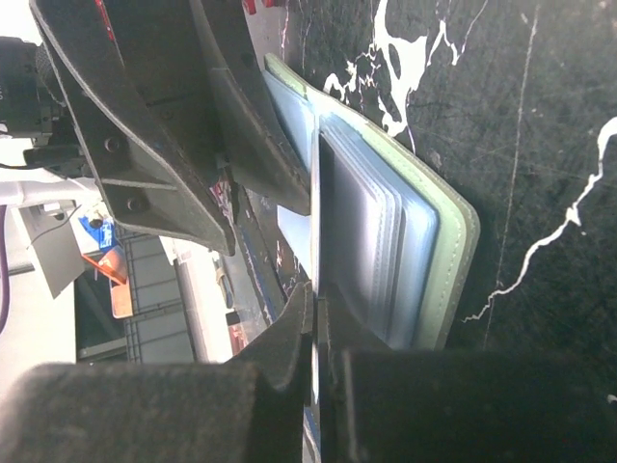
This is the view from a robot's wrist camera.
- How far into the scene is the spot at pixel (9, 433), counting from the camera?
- 34 mm
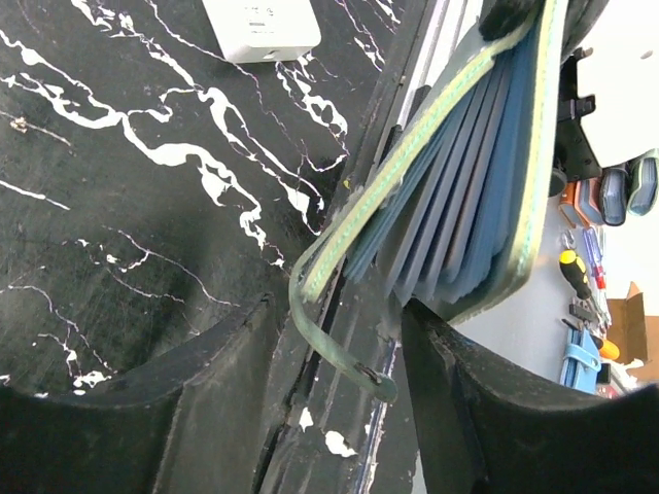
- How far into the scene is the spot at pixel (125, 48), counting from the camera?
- 226 mm
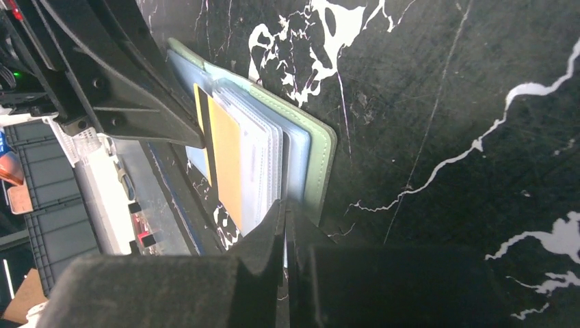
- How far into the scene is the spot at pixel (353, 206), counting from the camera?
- 126 mm
